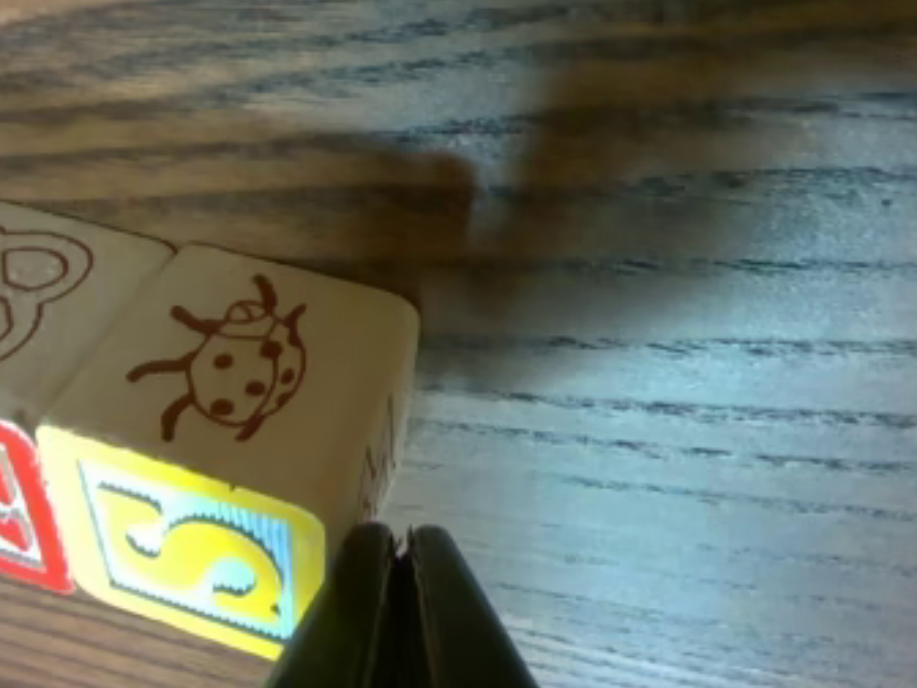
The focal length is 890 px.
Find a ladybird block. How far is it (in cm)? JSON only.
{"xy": [222, 430], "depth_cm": 8.3}
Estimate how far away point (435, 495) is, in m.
0.119
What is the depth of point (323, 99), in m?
0.089
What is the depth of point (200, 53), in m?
0.090
